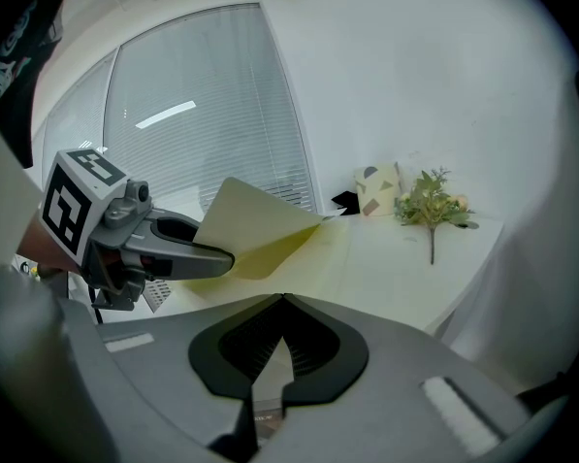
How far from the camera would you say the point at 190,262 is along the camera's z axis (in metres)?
0.113

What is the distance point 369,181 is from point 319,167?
244mm

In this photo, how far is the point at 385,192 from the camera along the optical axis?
1.491 feet

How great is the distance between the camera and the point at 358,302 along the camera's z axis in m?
0.171

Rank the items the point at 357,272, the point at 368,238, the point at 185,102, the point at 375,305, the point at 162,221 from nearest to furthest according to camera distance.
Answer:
the point at 162,221 → the point at 375,305 → the point at 357,272 → the point at 368,238 → the point at 185,102

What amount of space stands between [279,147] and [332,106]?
34.2 centimetres

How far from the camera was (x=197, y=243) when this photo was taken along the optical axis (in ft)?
0.422

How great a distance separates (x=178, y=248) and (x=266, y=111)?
74.1 centimetres

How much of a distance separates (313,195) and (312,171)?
113 millimetres

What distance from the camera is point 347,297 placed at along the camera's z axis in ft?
0.606

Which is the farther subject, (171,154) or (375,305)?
(171,154)

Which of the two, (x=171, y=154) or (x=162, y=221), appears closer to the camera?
(x=162, y=221)

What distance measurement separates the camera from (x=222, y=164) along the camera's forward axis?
0.594 m

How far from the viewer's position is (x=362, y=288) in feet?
0.633

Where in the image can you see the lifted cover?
[257, 222]

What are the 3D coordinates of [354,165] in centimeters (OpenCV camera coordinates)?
(32.5, -32.5, 65.4)

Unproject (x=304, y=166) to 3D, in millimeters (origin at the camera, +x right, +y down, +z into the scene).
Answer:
(71, -310, 659)

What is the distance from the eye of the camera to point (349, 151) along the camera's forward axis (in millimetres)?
634
